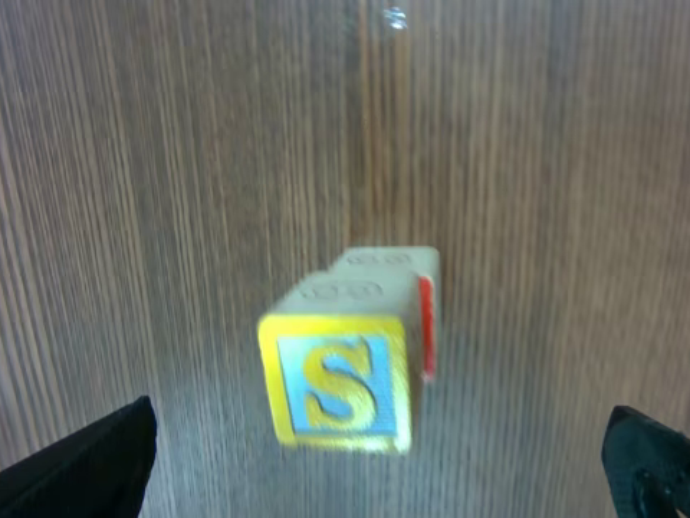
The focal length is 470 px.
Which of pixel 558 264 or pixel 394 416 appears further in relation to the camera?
pixel 558 264

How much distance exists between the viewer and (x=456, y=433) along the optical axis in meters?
0.159

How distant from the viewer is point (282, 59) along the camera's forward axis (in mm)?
139

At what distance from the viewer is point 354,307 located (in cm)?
9.5

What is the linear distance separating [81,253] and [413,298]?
0.130 m

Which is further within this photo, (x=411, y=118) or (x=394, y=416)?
(x=411, y=118)

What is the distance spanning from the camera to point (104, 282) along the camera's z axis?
0.575 feet

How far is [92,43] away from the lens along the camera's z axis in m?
0.152

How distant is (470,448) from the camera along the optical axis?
15.9cm

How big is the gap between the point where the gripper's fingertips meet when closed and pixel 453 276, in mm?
63

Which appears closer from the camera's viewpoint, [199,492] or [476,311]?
[476,311]

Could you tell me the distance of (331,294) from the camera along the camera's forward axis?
104mm

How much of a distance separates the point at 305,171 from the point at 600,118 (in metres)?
0.086

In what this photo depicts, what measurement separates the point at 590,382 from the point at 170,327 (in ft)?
0.476

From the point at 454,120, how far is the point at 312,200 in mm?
50

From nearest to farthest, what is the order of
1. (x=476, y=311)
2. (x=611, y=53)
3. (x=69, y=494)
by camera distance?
(x=69, y=494) → (x=611, y=53) → (x=476, y=311)

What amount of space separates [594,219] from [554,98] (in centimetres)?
3.6

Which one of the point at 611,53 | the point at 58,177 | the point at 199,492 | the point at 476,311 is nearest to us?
the point at 611,53

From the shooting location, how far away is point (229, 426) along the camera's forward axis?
18.0cm

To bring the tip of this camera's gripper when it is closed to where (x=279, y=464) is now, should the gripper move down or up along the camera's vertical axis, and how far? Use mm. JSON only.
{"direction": "down", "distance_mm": 44}

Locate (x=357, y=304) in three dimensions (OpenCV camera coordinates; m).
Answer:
(0.003, 0.009, 0.097)

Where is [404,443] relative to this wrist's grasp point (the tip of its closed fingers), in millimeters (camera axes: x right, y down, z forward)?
(5, 3, -1)

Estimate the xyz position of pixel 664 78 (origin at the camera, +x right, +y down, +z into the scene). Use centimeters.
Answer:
(8.5, -4.8, 11.6)

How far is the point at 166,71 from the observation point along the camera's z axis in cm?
14.8

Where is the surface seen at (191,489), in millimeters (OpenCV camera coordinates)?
(-62, 94, 194)

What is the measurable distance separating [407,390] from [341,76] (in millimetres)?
92

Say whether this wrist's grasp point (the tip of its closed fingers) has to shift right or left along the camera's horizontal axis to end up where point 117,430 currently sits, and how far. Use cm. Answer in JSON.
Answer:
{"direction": "left", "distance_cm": 4.7}
